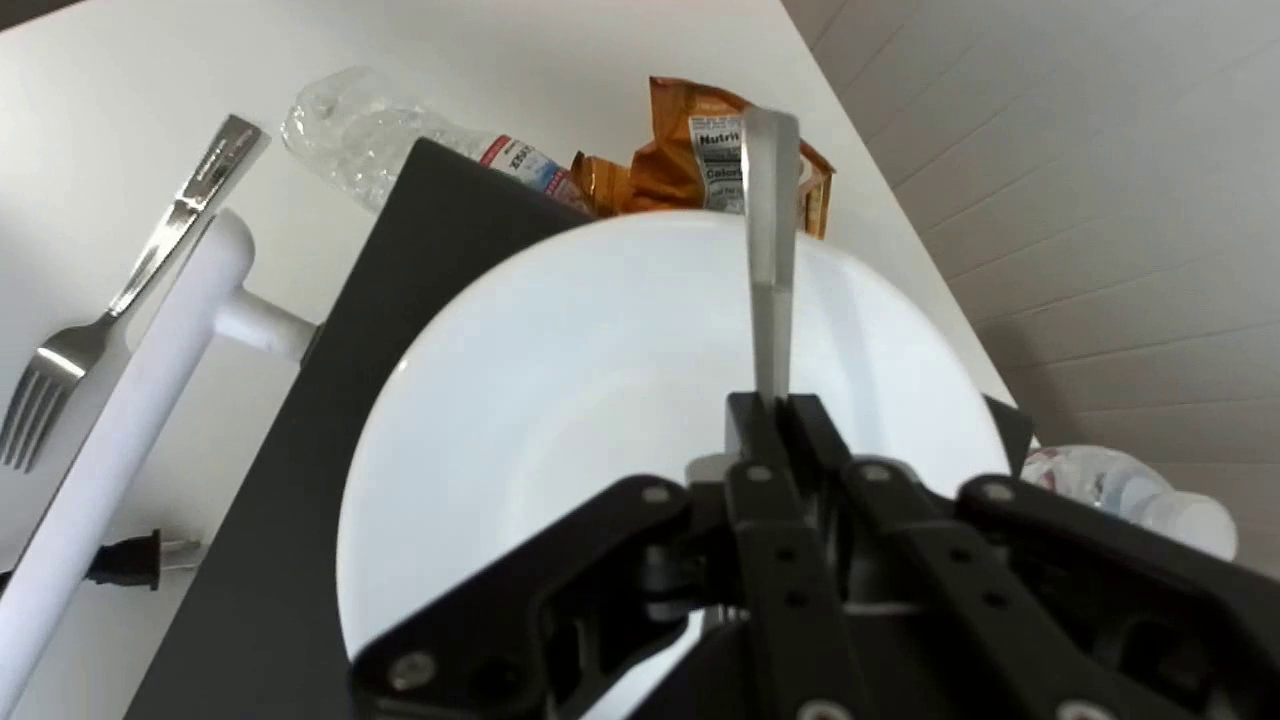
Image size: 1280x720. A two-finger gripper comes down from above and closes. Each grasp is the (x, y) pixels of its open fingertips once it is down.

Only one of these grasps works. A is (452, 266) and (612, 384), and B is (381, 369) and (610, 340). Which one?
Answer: A

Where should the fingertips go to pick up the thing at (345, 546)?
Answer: [[411, 262], [576, 459]]

